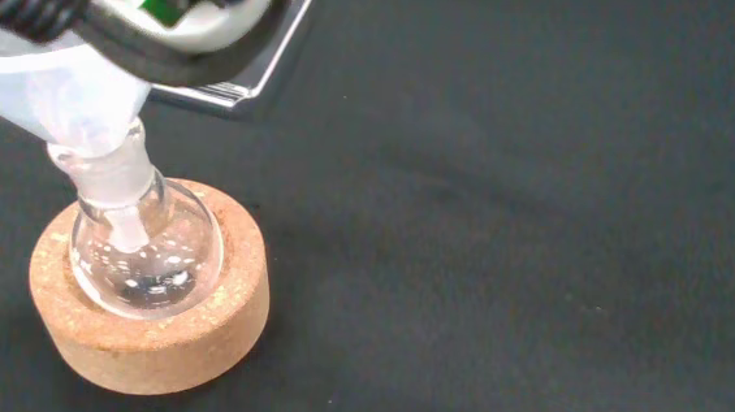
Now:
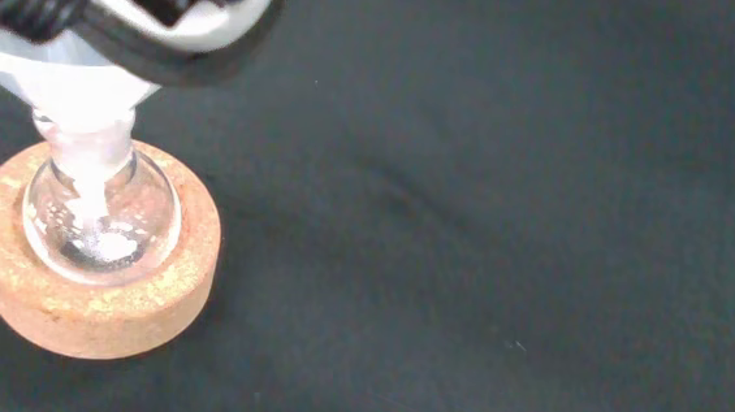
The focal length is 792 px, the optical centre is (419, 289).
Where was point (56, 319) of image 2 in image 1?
[116, 355]
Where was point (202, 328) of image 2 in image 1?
[266, 347]
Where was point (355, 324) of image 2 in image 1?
[420, 318]
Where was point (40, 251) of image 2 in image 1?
[95, 295]
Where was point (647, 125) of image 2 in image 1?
[697, 70]
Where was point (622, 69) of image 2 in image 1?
[659, 23]
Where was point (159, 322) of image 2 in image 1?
[218, 344]
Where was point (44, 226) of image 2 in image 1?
[89, 266]
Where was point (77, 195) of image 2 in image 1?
[111, 226]
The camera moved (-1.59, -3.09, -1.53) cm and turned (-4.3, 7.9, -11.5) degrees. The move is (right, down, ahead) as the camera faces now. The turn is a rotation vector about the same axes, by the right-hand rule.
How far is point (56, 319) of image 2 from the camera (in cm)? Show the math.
In image 1: (116, 355)
Lens distortion: small
Corrected for the turn = (116, 355) rotated by (4.3, -7.9, 11.5) degrees = (-18, 221)
Shift in y = 221 - 319 = -98 px
Pixels from centre = 221 - 289 = -68 px
Depth = (focal length * move down - pixels from centre * move ahead) / shift = (792 * (-3.09) - (-68) * (-1.53)) / (-98) = (-2447.28 - 104.04) / (-98) = -2551.32 / (-98) = 26.0 cm
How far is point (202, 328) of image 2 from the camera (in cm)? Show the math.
In image 1: (266, 347)
Lens distortion: small
Corrected for the turn = (266, 347) rotated by (4.3, -7.9, 11.5) degrees = (147, 245)
Shift in y = 245 - 328 = -83 px
Pixels from centre = 245 - 289 = -44 px
Depth = (focal length * move down - pixels from centre * move ahead) / shift = (792 * (-3.09) - (-44) * (-1.53)) / (-83) = (-2447.28 - 67.32) / (-83) = -2514.6 / (-83) = 30.3 cm
